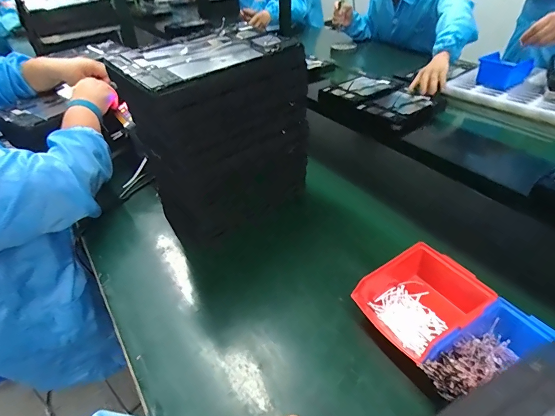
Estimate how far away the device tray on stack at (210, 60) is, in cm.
51.7
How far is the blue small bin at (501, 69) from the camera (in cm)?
107.1
